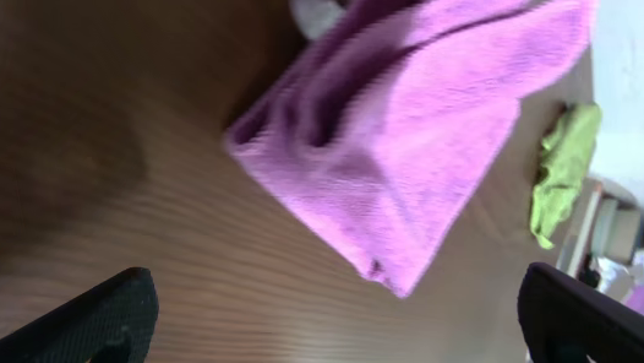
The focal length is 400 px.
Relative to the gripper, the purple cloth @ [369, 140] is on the right.
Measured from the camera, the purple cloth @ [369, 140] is 161 mm away.
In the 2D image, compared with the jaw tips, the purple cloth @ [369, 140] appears higher.
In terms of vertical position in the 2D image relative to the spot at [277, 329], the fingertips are further up.
